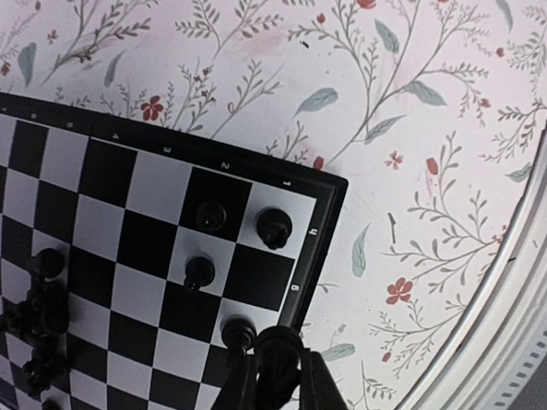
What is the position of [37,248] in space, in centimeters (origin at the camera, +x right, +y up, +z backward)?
(-14.9, -2.7, -15.9)

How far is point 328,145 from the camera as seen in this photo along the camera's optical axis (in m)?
0.170

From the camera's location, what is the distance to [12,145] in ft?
0.496

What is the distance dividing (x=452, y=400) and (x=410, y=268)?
13.6cm

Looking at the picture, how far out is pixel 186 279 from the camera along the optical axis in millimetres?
151

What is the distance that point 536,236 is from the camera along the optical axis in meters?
0.177

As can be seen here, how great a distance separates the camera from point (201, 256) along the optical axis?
16.0 cm

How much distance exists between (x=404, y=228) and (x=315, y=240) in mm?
59

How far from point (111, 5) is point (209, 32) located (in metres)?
0.075

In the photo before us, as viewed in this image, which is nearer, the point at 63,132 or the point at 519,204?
the point at 63,132

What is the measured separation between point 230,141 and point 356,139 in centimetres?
7.0

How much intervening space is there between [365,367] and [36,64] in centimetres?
30.8

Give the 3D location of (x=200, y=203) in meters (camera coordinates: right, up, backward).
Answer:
(-0.037, 0.001, -0.157)

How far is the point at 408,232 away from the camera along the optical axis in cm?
17.6

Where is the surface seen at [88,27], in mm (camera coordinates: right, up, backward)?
(-121, 116, -158)

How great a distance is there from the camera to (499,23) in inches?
6.23

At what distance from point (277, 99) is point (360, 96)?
0.154 feet

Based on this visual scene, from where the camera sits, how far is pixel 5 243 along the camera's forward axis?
159 mm

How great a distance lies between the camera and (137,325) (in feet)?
0.540
